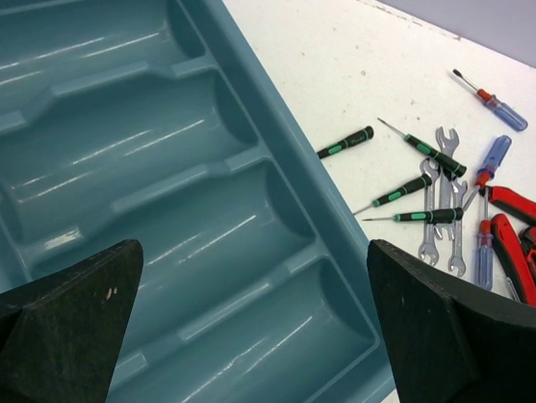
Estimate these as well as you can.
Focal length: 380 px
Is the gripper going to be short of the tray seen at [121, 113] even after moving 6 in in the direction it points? Yes.
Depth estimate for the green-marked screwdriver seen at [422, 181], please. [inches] Around 20.2 in.
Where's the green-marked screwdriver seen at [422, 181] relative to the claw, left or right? Right.
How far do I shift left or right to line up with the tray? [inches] Left: 5.7 in.
